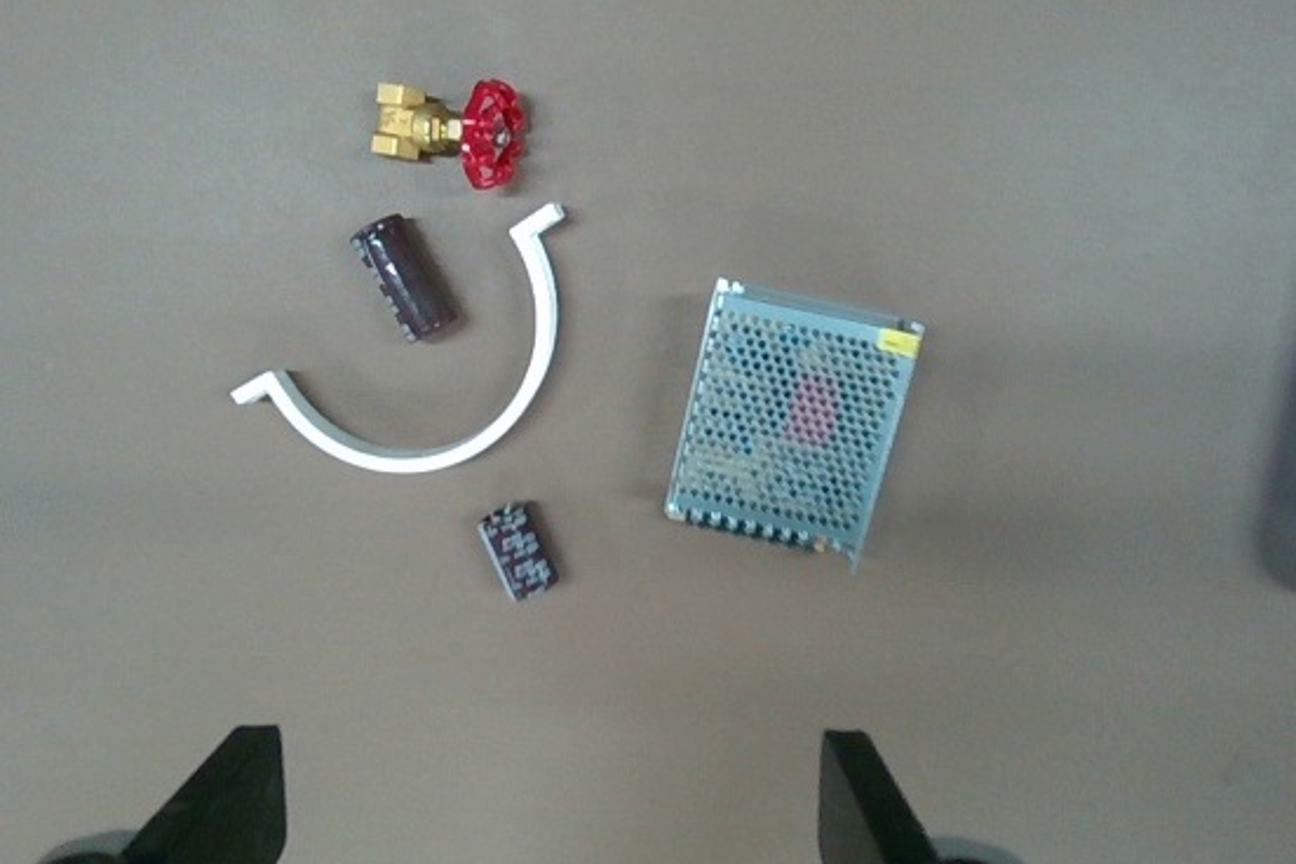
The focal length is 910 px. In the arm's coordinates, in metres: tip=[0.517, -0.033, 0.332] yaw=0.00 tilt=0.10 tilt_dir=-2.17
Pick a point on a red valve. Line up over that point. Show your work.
Red valve: at (494, 118)
Where the gripper would land: (625, 442)
Gap right in the image ≈ -0.058 m
Gap up in the image ≈ 0.164 m
Image right, in the arm's axes = (cos(yaw), sin(yaw)) = (cos(0.00), sin(0.00)) = (1.000, 0.000)
Image up, in the arm's axes = (-sin(yaw), cos(yaw)) = (0.000, 1.000)
Move = gap right · image right + gap up · image up = -0.058 · (1.000, 0.000) + 0.164 · (0.000, 1.000) = (-0.058, 0.164) m
Target = tip + move = (0.517, -0.033) + (-0.058, 0.164) = (0.459, 0.131) m
Distance to move = √((-0.058)² + 0.164²) = 0.174 m
Lined up already (within 0.02 m)? 0.174 ≥ 0.02, so no
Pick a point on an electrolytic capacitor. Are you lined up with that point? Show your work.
Electrolytic capacitor: at (390, 250)
Where the gripper would land: (625, 442)
Gap right in the image ≈ -0.115 m
Gap up in the image ≈ 0.105 m
Image right, in the arm's axes = (cos(yaw), sin(yaw)) = (cos(0.00), sin(0.00)) = (1.000, 0.000)
Image up, in the arm's axes = (-sin(yaw), cos(yaw)) = (0.000, 1.000)
Move = gap right · image right + gap up · image up = -0.115 · (1.000, 0.000) + 0.105 · (0.000, 1.000) = (-0.115, 0.105) m
Target = tip + move = (0.517, -0.033) + (-0.115, 0.105) = (0.402, 0.072) m
Distance to move = √((-0.115)² + 0.105²) = 0.156 m
Lined up (within 0.02 m)? 0.156 ≥ 0.02, so no
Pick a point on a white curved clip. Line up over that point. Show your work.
White curved clip: at (275, 383)
Where the gripper would land: (625, 442)
Gap right in the image ≈ -0.182 m
Gap up in the image ≈ 0.037 m
Image right, in the arm's axes = (cos(yaw), sin(yaw)) = (cos(0.00), sin(0.00)) = (1.000, 0.000)
Image up, in the arm's axes = (-sin(yaw), cos(yaw)) = (0.000, 1.000)
Move = gap right · image right + gap up · image up = -0.182 · (1.000, 0.000) + 0.037 · (0.000, 1.000) = (-0.182, 0.037) m
Target = tip + move = (0.517, -0.033) + (-0.182, 0.037) = (0.335, 0.004) m
Distance to move = √((-0.182)² + 0.037²) = 0.186 m
Lined up already (within 0.02 m)? 0.186 ≥ 0.02, so no
